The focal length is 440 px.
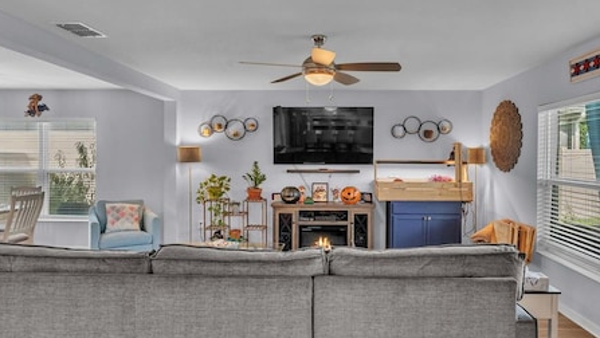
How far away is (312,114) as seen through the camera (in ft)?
20.0

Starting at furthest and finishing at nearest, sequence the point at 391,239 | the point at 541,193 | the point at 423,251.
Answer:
the point at 391,239 > the point at 541,193 > the point at 423,251

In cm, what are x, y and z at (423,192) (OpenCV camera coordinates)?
(162, 31, 573)

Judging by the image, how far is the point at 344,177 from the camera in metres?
6.25

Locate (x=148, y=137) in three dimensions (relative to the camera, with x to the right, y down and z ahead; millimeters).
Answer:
(-2104, -441, 6321)

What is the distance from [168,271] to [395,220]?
4116mm

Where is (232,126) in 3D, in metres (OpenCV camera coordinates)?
(-0.93, -0.60, 6.30)

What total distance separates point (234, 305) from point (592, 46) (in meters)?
3.32

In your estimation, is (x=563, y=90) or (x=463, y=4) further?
(x=563, y=90)

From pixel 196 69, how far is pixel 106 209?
221 centimetres

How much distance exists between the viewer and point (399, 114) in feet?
20.1

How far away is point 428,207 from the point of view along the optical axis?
5.75m

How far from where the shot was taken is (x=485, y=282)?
196 cm

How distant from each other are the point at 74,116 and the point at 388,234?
4.63 meters

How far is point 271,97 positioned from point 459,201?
2.92 meters

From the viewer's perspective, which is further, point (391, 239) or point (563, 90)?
point (391, 239)

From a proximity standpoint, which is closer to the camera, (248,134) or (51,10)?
(51,10)

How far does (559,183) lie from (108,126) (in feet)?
18.4

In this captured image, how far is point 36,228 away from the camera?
6458mm

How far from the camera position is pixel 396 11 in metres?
2.77

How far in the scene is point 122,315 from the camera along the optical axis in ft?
6.79

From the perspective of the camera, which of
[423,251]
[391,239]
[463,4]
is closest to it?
[423,251]

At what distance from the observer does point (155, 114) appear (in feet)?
20.7
